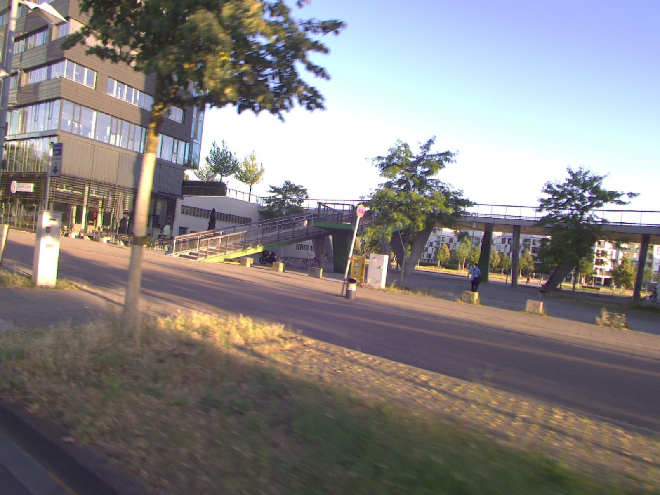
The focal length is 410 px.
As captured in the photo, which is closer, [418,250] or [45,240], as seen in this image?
[45,240]

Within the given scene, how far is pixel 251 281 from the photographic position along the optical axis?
15935mm

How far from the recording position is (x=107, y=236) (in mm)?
34142

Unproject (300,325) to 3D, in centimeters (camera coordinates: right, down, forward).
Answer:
(-63, 162, 878)

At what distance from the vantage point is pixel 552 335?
35.9 ft

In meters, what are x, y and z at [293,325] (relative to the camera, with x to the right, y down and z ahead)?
(-0.78, 1.60, 8.62)

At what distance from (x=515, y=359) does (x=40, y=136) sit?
4089cm

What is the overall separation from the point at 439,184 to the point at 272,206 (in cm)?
2590

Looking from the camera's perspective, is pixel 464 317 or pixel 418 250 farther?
pixel 418 250

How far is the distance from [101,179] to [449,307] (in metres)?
34.3

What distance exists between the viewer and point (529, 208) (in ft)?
120

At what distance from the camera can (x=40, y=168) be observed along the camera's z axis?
35732 millimetres

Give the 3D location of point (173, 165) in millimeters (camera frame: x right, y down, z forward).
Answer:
(-16335, -8214, 42993)

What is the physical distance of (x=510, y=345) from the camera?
9.03m

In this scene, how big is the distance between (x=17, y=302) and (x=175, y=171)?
38.5 m

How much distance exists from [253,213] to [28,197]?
24122mm

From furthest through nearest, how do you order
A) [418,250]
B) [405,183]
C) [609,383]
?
[418,250] → [405,183] → [609,383]

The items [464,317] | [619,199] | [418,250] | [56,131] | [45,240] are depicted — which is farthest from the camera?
[418,250]

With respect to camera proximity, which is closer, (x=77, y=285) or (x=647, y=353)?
(x=647, y=353)

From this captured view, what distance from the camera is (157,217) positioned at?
137 feet

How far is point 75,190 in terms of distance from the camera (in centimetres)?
3494

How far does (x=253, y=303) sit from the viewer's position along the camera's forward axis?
36.2 ft

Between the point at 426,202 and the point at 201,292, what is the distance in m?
10.9
